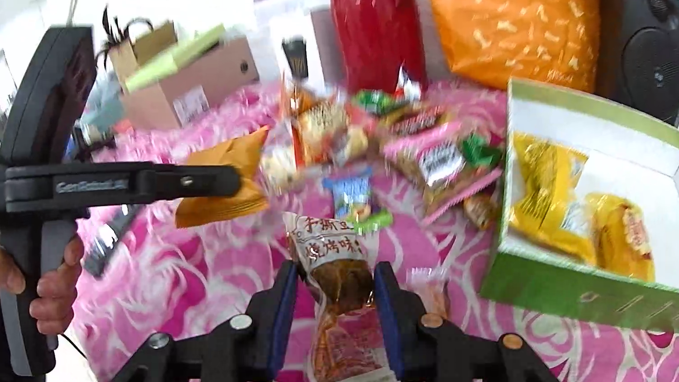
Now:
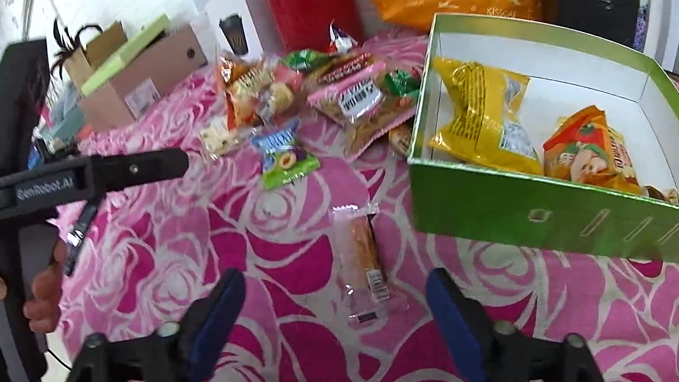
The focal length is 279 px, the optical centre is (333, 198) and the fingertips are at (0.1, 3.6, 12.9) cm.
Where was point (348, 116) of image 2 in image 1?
[427, 178]
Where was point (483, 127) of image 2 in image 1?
[550, 208]
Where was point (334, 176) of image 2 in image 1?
[407, 236]
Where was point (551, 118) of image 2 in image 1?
[599, 194]
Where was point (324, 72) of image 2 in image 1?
[395, 120]
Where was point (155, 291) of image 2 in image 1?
[207, 323]
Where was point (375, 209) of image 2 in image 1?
[445, 274]
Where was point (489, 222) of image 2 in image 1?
[544, 296]
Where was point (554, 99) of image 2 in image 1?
[603, 175]
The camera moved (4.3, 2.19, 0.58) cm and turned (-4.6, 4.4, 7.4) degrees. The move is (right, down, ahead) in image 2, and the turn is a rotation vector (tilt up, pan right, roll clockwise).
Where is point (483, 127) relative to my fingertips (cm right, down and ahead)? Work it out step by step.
Same point in image 1: (550, 208)
Lens distortion: too large to triangulate
Depth ≈ 15.7 cm
Right of the camera ≈ 9.6 cm
Down from the camera ≈ -4.6 cm
Offset = (right, down, depth) - fingertips = (9.6, -4.6, 15.7) - (0.1, 3.6, 12.9) = (9.5, -8.2, 2.8) cm
Between the fingers? no
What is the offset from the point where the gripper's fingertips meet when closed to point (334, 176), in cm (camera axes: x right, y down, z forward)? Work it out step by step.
Same point in image 1: (407, 236)
Lens distortion: small
With the camera's turn undone = (407, 236) rotated by (4.6, -4.4, -7.4) degrees = (387, 205)
Disparity in x = 387 - 334 = 53 px
Pixels from centre = 387 - 333 = 54 px
Depth = (focal length * move right - pixels from centre * move ahead) / disparity = (279 * 4.3 - 54 * 0.58) / 53 = (1199.7 - 31.32) / 53 = 1168.38 / 53 = 22.0 cm
Right of the camera = (x - centre x) * depth / focal length = (334 - 333) * 22.0 / 279 = 0.1 cm
Down from the camera = (y - centre y) * depth / focal length = (176 - 198) * 22.0 / 279 = -1.7 cm
Offset = (right, down, depth) - fingertips = (0.1, -1.7, 22.0) - (0.1, 3.6, 12.9) = (0.0, -5.3, 9.1) cm
Between the fingers? no
